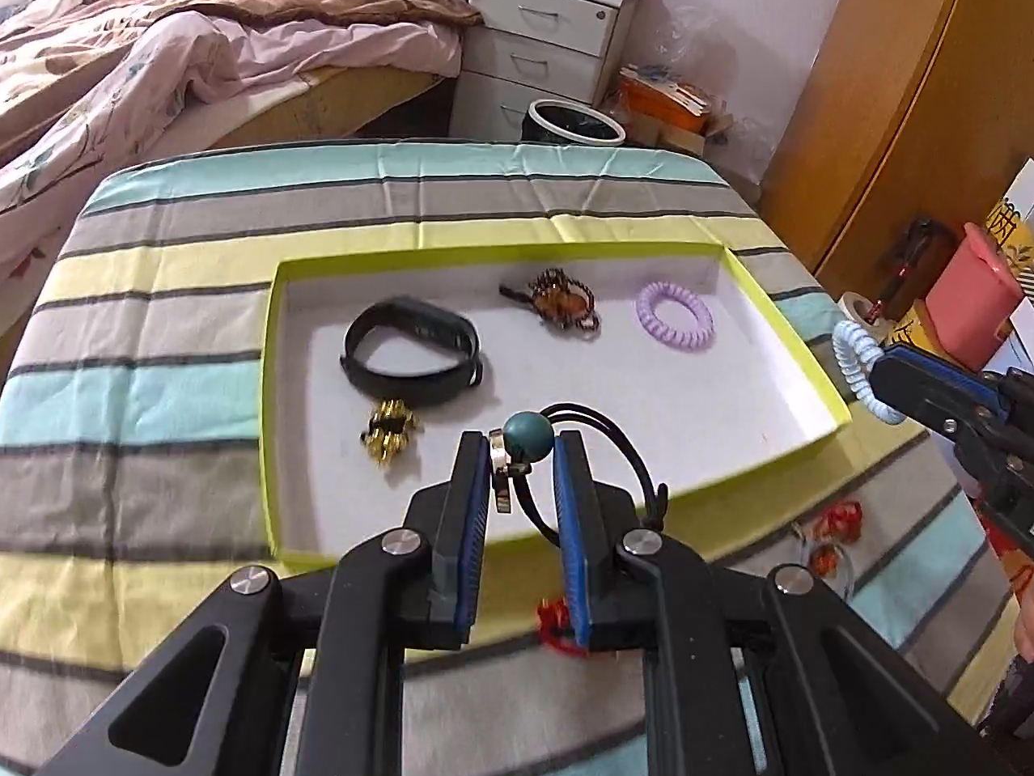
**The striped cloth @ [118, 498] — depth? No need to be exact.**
Roughly 15 centimetres from the viewpoint.

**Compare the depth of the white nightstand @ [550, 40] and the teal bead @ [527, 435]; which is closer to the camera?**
The closer one is the teal bead.

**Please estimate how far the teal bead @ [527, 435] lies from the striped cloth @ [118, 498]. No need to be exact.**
That's roughly 18 centimetres.

